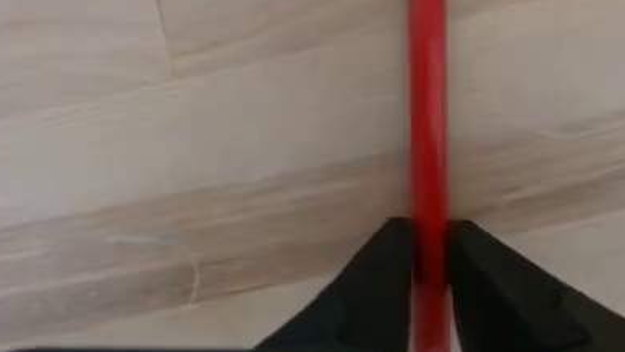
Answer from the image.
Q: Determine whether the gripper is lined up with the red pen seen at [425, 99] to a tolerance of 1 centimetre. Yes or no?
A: No.
